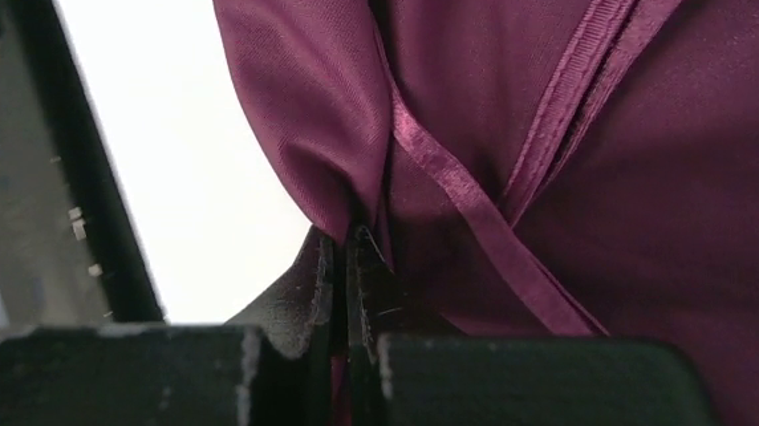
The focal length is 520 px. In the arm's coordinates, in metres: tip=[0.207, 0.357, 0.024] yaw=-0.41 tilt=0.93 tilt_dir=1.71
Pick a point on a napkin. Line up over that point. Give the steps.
Napkin: at (514, 52)
Where the gripper would land: (360, 227)
Gap right in the image: about 0.046 m
Gap up in the image: about 0.048 m
Image right, in the arm's axes = (cos(yaw), sin(yaw)) = (cos(-0.41), sin(-0.41)) = (0.917, -0.399)
Image up, in the arm's axes = (-sin(yaw), cos(yaw)) = (0.399, 0.917)
Move = gap right * image right + gap up * image up = 0.046 * (0.917, -0.399) + 0.048 * (0.399, 0.917) = (0.061, 0.026) m
Goal = tip + move = (0.207, 0.357) + (0.061, 0.026) = (0.268, 0.383) m
Length of the move = sqrt(0.061^2 + 0.026^2) = 0.066 m
Lined up before moving (within 0.02 m)? 0.066 >= 0.02, so no
